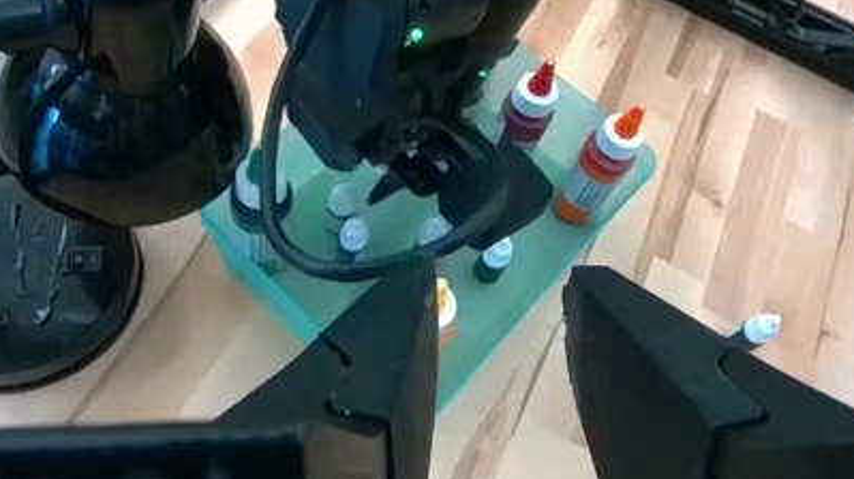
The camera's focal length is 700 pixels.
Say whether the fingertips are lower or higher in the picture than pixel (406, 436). In the picture, the fingertips appear higher than pixel (406, 436).
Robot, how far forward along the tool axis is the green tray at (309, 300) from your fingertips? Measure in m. Along where the gripper points, the separation between its tips and the green tray at (309, 300) is 0.286 m.
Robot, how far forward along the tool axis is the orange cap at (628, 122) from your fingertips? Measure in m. Along where the gripper points, the separation between its tips and the orange cap at (628, 122) is 0.318 m.
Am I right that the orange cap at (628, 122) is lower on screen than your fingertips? No.
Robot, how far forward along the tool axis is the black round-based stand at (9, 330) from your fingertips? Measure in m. Along where the gripper points, the separation between its tips and the black round-based stand at (9, 330) is 0.218 m.
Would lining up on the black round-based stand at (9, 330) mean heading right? No
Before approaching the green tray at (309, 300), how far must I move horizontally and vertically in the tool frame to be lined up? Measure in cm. To line the gripper up with the green tray at (309, 300) in its own frame, it should move 9.8 cm to the left and 17.5 cm down.
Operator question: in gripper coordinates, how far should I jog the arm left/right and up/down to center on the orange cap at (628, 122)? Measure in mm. To line the gripper up with the orange cap at (628, 122) in its own frame, it should move 101 mm to the right and 67 mm down.
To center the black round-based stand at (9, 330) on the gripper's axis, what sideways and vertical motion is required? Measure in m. In gripper coordinates, pointing the fingers straight at the black round-based stand at (9, 330) calls for a shift of 0.245 m to the left and 0.154 m down.
